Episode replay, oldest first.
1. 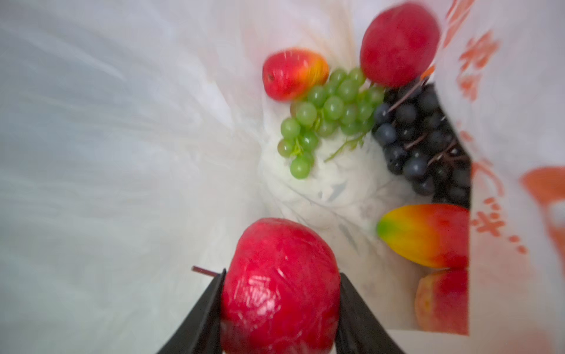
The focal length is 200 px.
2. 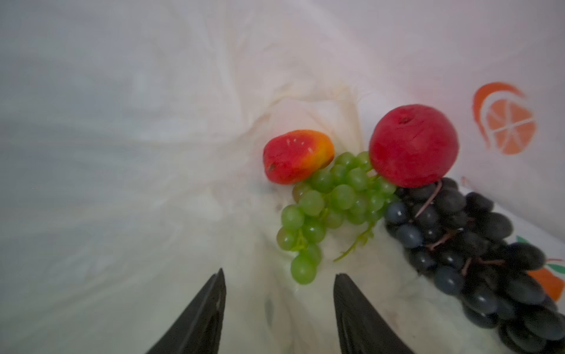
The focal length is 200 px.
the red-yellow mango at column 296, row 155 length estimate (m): 0.07
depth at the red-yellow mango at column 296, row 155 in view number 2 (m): 0.17
